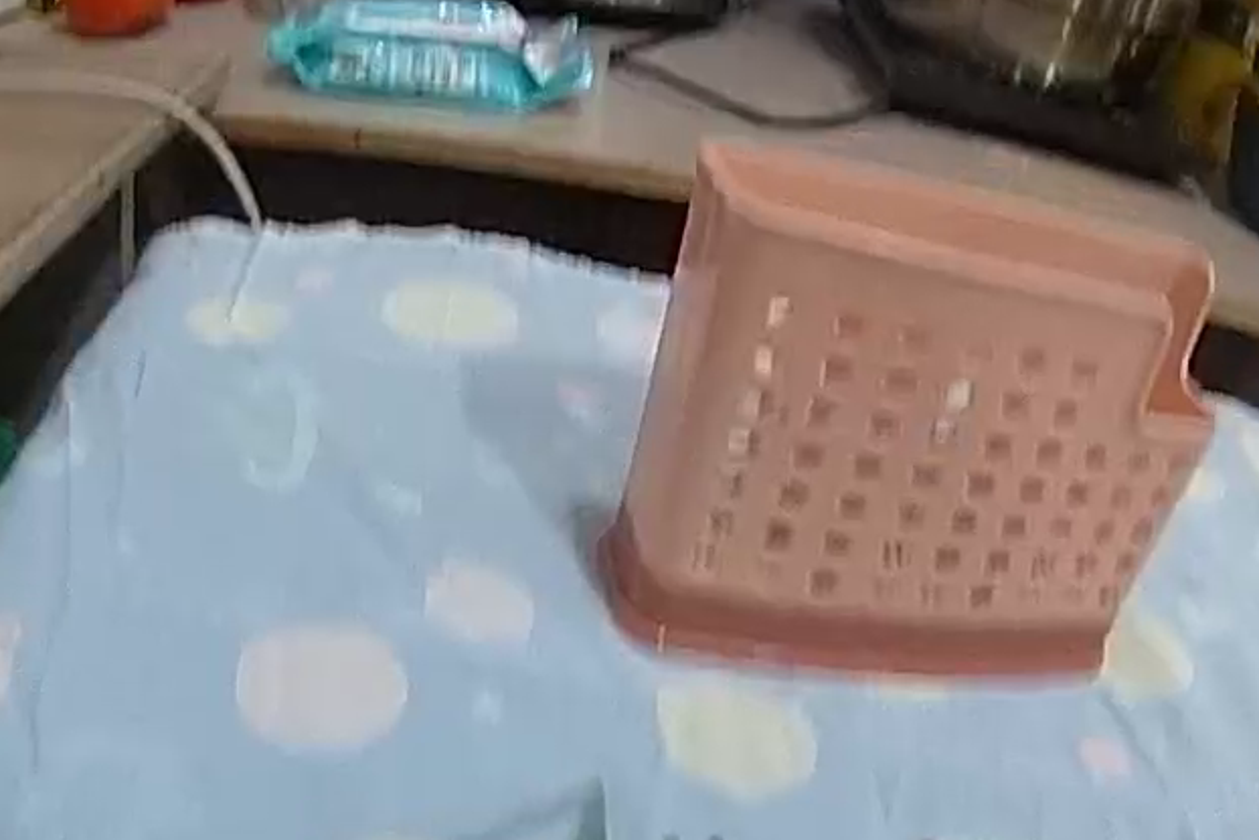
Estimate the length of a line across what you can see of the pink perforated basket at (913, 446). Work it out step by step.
Physical size ~ 16.4 cm
Edges: (858, 674), (983, 188)
Apparent size = sqrt((983 - 858)**2 + (674 - 188)**2) = 502 px
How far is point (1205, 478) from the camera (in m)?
0.56
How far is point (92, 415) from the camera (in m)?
0.44
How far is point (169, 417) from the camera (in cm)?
44.3
